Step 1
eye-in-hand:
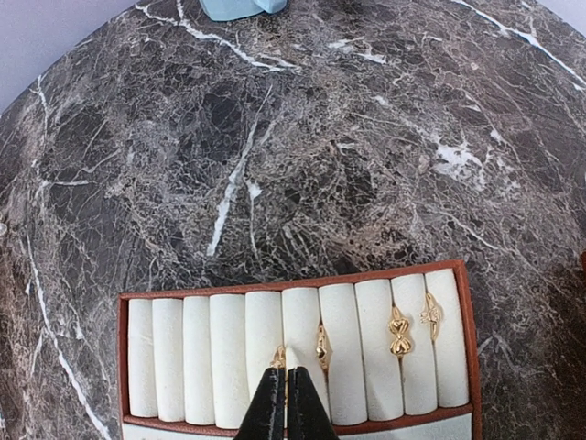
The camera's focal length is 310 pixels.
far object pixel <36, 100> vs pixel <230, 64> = pixel <36, 100>
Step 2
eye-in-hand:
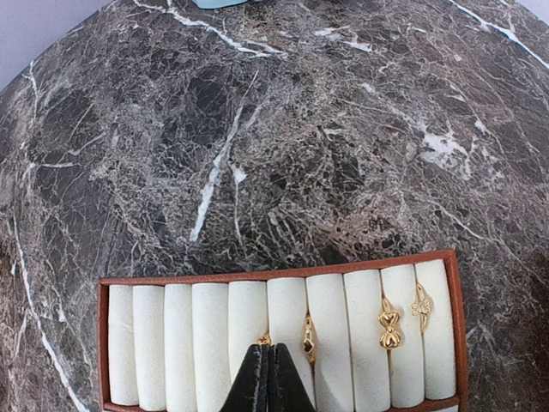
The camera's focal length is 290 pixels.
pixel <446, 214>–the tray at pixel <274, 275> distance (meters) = 0.090
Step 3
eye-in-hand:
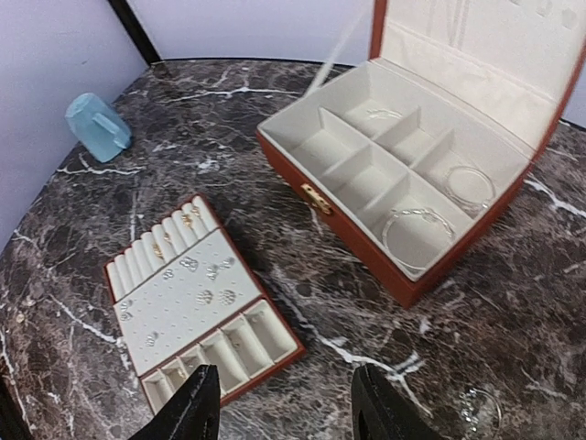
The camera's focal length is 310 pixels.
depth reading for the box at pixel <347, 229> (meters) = 0.258
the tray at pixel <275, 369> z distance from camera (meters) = 0.234
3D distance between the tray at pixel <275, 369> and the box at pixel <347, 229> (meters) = 0.129
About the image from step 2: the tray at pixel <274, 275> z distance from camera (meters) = 0.108
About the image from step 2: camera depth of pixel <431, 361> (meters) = 0.087
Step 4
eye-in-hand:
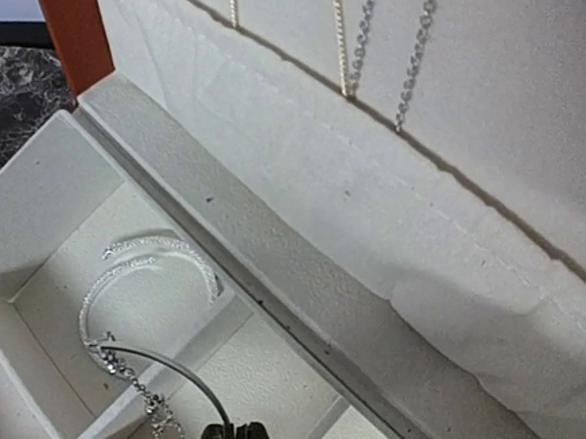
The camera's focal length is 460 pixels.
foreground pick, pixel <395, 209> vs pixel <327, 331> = pixel <395, 209>
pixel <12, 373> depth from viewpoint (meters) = 0.137
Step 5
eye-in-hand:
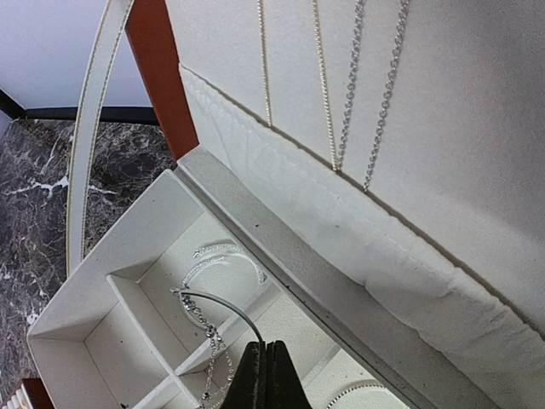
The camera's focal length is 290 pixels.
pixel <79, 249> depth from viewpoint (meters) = 0.147
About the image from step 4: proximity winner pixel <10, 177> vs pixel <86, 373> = pixel <10, 177>
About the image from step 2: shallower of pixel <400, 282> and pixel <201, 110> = pixel <400, 282>
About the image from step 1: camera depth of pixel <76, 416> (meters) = 0.137
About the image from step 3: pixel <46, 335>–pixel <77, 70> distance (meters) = 0.563
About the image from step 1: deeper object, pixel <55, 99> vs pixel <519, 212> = pixel <55, 99>
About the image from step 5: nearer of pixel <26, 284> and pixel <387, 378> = pixel <387, 378>
